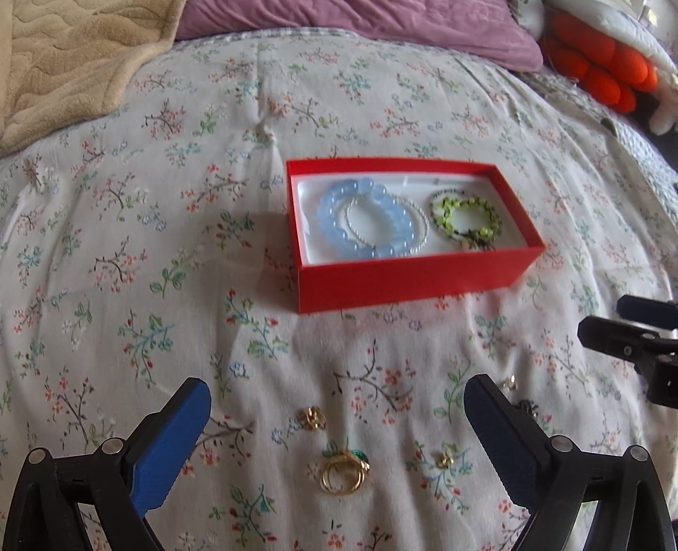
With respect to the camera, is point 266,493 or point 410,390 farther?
point 410,390

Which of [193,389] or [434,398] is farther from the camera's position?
[434,398]

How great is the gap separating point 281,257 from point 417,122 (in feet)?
0.786

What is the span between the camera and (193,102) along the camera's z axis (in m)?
0.289

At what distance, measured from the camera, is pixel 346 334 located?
0.672ft

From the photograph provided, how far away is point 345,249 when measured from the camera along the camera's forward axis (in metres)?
0.193

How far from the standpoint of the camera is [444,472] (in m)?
0.164

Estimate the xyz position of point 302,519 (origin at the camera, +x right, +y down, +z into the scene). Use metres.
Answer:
(-0.021, 0.134, 0.140)

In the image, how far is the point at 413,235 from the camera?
20.8 cm

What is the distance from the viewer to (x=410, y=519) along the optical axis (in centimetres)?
14.5

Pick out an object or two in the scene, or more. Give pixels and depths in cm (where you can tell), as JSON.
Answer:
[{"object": "blue bead bracelet", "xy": [364, 221]}, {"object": "red box", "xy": [406, 278], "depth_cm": 19.1}, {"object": "gold ring", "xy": [343, 472]}]

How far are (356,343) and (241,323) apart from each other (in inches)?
2.97

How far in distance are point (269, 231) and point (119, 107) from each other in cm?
29.9

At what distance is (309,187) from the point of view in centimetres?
21.4

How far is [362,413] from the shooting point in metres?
0.182

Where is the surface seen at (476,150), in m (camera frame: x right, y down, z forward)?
(0.162, -0.159, 0.318)

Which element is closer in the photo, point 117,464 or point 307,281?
point 117,464

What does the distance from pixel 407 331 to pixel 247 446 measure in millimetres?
128
